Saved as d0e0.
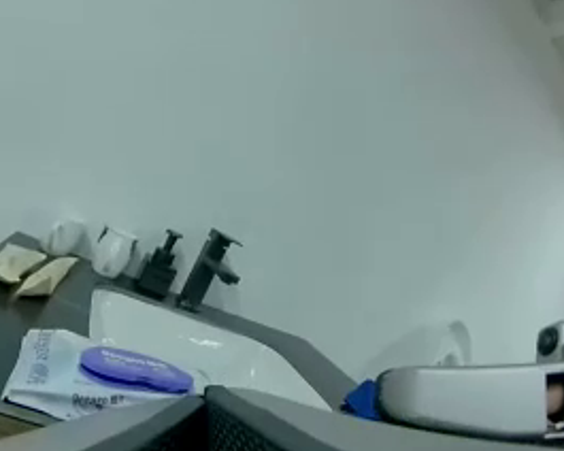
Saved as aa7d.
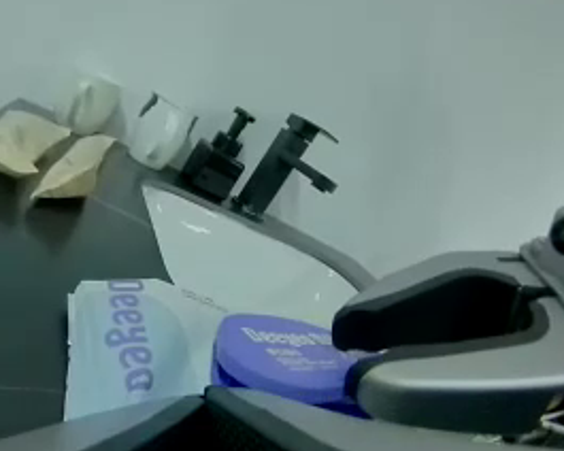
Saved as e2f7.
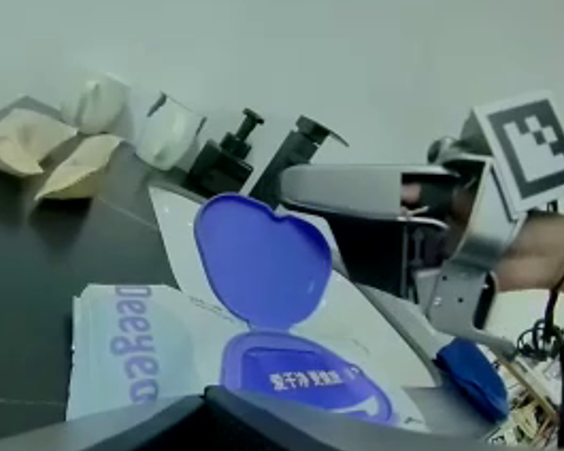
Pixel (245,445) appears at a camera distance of 79 millimetres.
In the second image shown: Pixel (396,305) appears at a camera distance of 156 millimetres.
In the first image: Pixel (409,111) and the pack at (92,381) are 1021 millimetres apart.
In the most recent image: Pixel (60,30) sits 317 millimetres from the camera.
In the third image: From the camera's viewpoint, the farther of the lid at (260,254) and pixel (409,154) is pixel (409,154).
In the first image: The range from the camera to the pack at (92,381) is 217 millimetres.
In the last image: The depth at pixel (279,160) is 533 millimetres.
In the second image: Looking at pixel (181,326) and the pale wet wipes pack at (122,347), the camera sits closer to the pale wet wipes pack at (122,347).
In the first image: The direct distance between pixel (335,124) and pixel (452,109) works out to 507 millimetres.
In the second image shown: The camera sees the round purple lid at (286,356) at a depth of 140 millimetres.
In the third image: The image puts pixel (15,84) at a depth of 316 millimetres.
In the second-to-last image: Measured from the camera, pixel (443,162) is 812 millimetres away.
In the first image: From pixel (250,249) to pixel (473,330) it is 1223 millimetres.
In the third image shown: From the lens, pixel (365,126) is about 622 millimetres away.
